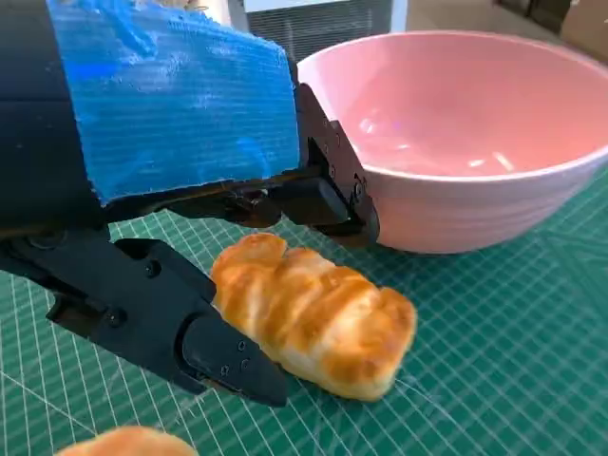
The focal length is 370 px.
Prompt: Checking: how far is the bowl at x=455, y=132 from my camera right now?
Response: Somewhere near 30.0 cm.

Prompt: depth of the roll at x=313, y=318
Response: Maybe 15.6 cm.

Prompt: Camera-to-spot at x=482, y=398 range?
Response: Estimated at 17.4 cm.

